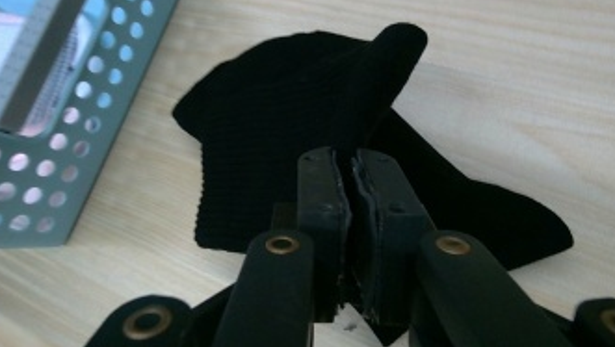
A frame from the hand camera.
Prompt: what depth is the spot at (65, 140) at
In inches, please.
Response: 8.3 inches

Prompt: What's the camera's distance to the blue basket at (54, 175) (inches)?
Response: 8.3 inches

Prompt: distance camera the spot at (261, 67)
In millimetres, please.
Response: 215 millimetres

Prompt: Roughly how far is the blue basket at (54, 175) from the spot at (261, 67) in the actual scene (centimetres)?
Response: 12.3 centimetres

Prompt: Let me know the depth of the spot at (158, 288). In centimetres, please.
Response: 21.8 centimetres

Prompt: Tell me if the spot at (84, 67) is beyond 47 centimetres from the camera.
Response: nope

